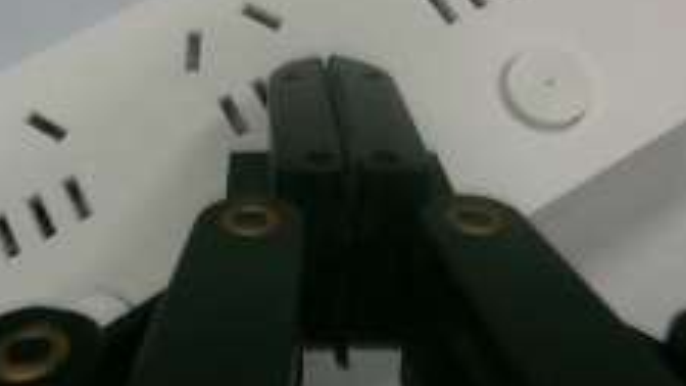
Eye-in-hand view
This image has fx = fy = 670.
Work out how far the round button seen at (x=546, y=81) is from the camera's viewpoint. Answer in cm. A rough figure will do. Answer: Depth: 11 centimetres.
